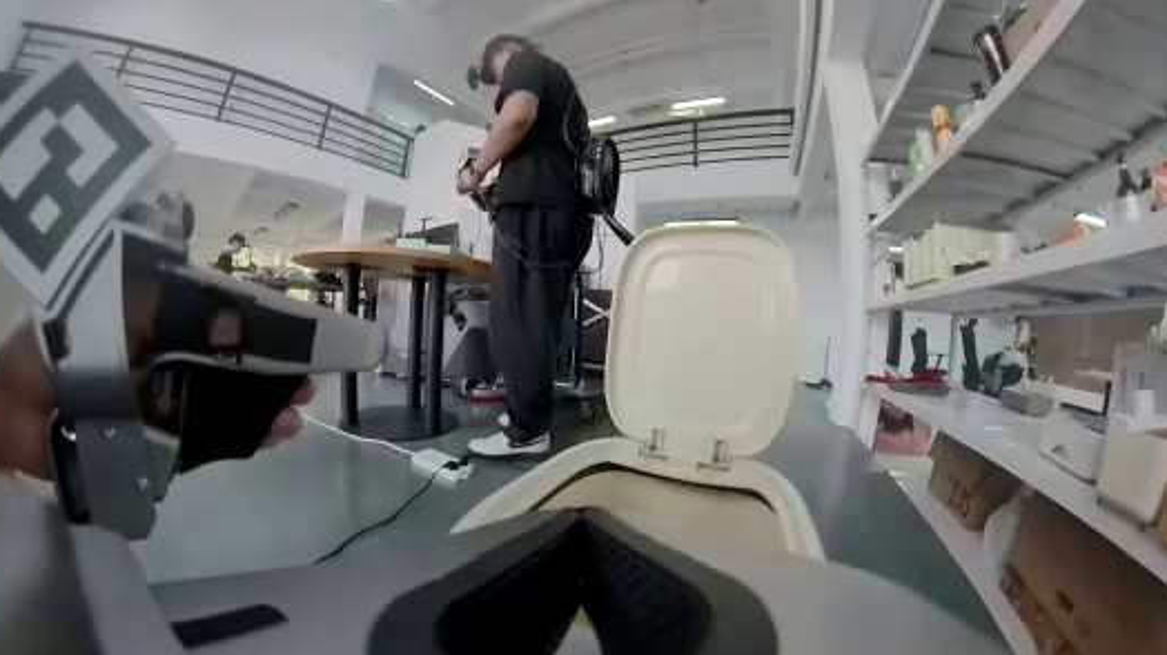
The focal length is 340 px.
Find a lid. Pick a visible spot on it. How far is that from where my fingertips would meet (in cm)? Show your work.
Where the fingertips would meet: at (555, 508), depth ≈ 10.7 cm
Lid: at (700, 333), depth ≈ 33.2 cm
Forward = object depth − fingertip depth = 33.2 − 10.7 = 22.5 cm
Right of the fingertips ≈ 13.4 cm
Down from the fingertips ≈ -7.1 cm
Straight-line distance = √(forward² + right² + down²) = √(22.5² + 13.4² + (-7.1)²) = 27.1 cm
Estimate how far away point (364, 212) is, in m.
4.554
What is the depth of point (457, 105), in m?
5.413
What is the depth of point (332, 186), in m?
4.034
